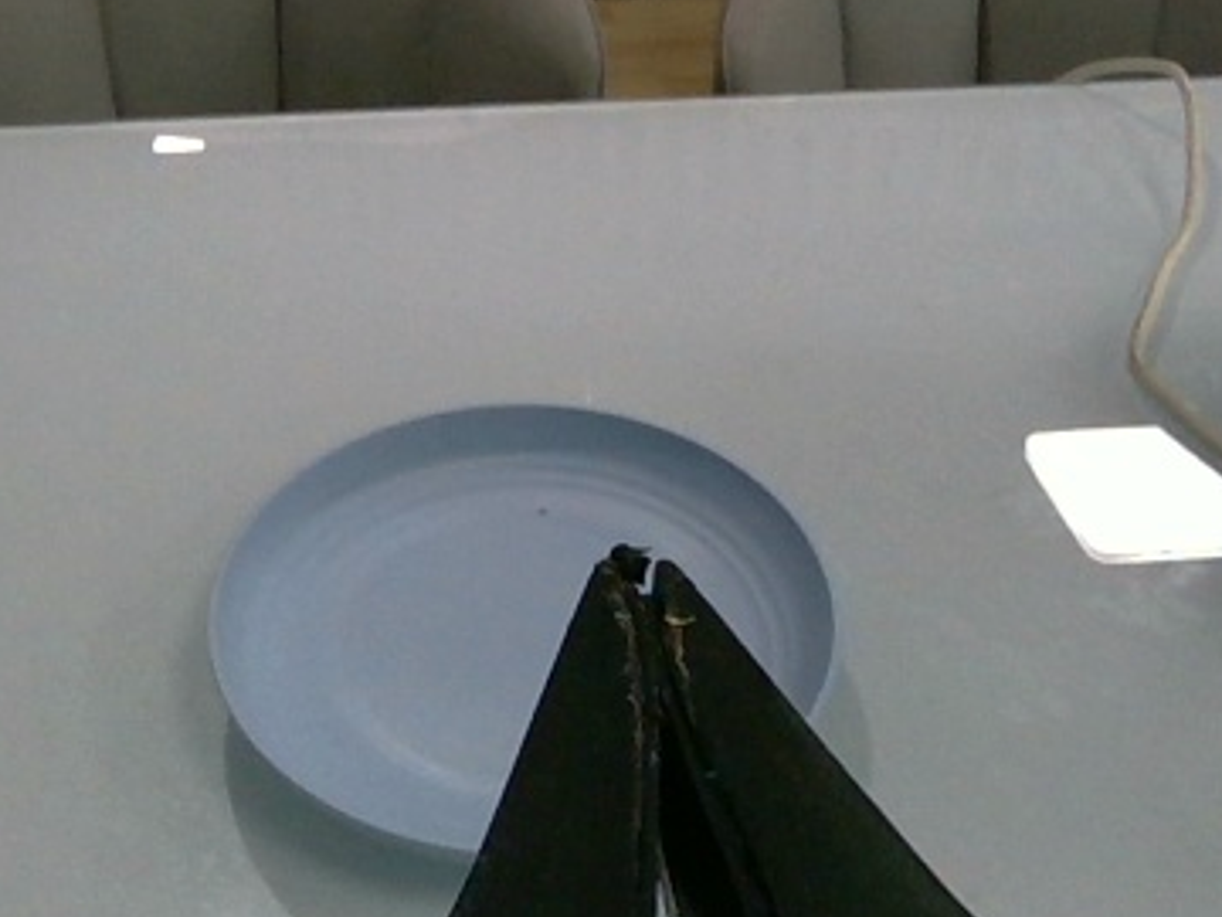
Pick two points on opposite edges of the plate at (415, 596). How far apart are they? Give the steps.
True size: about 19.7 cm
Edges: (233, 726), (769, 494)
Size in the image = sqrt((769 - 233)^2 + (726 - 494)^2) = 584 px
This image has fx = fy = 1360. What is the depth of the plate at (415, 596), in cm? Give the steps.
Depth = focal length * true size / size in the image = 1360 * 19.7 / 584 = 45.9 cm
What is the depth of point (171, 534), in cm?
49.6
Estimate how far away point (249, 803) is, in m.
0.39
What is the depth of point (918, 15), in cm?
100.2
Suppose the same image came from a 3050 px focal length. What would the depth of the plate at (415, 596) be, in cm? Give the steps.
Depth = focal length * true size / size in the image = 3050 * 19.7 / 584 = 102.9 cm
